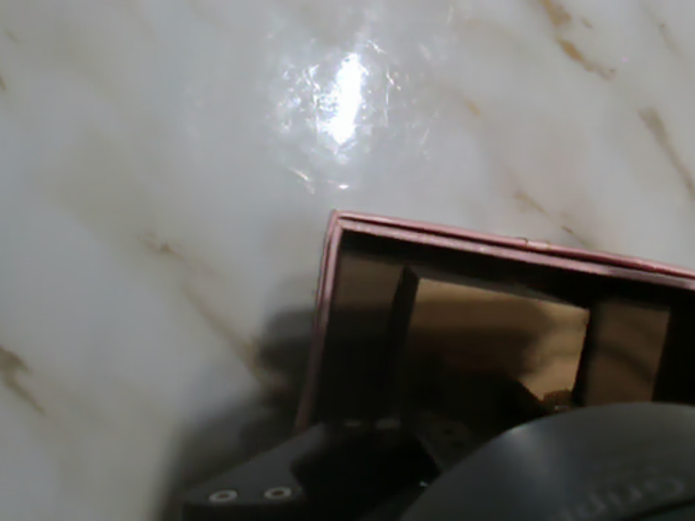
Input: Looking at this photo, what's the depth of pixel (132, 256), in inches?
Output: 10.7 in.
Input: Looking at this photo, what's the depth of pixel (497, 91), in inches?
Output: 10.7 in.
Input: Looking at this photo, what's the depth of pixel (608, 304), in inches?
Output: 10.7 in.
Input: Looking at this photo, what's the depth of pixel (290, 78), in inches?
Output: 10.6 in.
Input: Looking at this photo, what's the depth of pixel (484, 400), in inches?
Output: 8.3 in.
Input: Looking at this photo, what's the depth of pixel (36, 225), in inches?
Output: 10.7 in.
